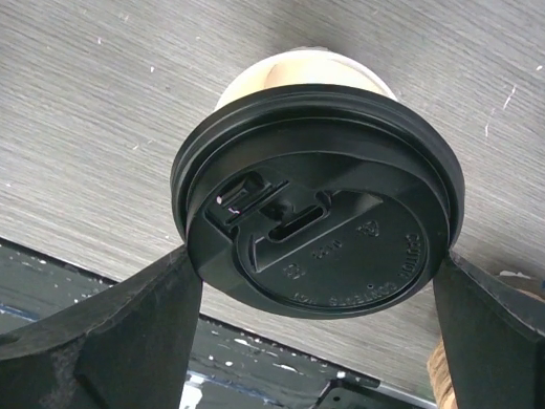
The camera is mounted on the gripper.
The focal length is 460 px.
Depth reading at the black lid at x=315, y=181?
0.107 m
I'm curious how wide the black lid at x=315, y=181 is.
0.078 m
